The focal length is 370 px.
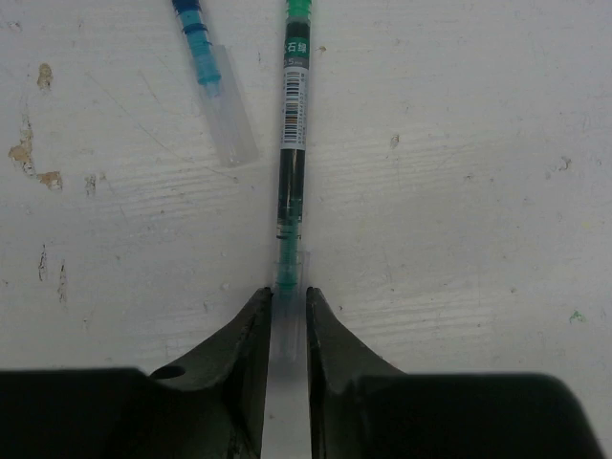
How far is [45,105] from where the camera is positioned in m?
0.14

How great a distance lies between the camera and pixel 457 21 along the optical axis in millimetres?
147

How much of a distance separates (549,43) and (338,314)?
14.0 centimetres

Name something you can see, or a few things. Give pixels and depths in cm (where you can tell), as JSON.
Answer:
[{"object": "clear cap", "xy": [289, 273]}, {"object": "slim green pen", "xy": [293, 142], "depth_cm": 14.1}]

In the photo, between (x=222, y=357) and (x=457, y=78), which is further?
(x=457, y=78)

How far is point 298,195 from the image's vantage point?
144 millimetres

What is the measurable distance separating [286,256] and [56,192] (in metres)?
0.09

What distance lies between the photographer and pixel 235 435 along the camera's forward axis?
0.07 metres

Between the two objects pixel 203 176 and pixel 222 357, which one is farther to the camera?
pixel 203 176

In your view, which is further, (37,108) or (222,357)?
(37,108)

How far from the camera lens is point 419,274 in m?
0.16

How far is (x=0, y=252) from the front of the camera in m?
0.14

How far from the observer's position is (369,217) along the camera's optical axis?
0.15 m

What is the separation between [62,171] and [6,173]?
2.0cm

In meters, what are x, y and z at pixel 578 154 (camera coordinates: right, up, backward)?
(0.113, 0.033, -0.156)

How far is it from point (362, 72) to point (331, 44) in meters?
0.02

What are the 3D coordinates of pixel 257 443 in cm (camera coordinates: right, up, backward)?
(-1.4, -5.5, -9.7)

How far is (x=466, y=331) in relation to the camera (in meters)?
0.16
